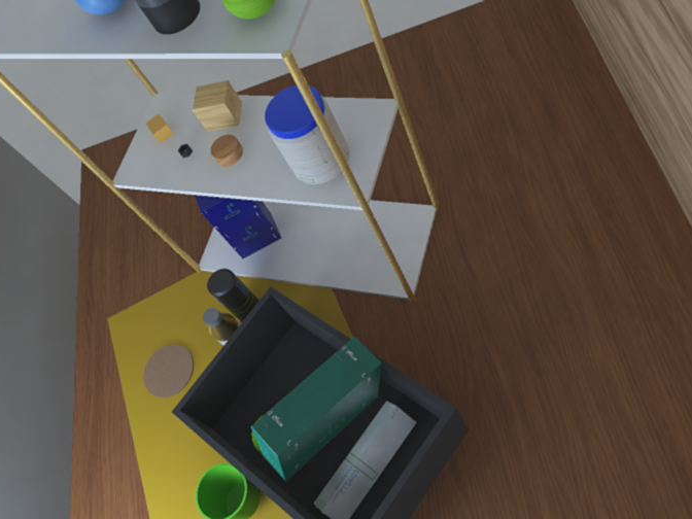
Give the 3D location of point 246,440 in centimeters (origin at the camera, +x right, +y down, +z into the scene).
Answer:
(-17.0, 30.9, 120.2)

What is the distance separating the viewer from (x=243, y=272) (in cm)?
136.3

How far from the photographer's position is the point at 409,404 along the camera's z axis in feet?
3.77

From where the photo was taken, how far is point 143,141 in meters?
1.17

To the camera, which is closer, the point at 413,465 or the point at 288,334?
the point at 413,465

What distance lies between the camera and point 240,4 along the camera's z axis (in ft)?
2.38

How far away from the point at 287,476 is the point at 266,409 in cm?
19.9

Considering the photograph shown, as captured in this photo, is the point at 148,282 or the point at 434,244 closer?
the point at 434,244

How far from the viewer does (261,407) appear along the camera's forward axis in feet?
4.01

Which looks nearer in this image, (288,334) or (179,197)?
(288,334)

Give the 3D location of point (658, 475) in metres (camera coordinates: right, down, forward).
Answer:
(0.439, 0.303, 0.997)

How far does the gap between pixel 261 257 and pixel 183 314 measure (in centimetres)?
18.7

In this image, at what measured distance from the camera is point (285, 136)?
0.93 meters

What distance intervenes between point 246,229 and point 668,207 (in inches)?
28.87

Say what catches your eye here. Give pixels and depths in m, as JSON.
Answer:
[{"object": "box", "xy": [240, 222], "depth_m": 1.291}, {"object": "block", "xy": [217, 106], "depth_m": 1.082}, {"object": "cylinder", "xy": [227, 150], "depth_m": 1.076}, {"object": "jar", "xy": [304, 136], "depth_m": 0.928}]

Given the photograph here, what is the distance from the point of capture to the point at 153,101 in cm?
121.2

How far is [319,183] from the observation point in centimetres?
102.0

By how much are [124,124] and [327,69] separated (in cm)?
145.2
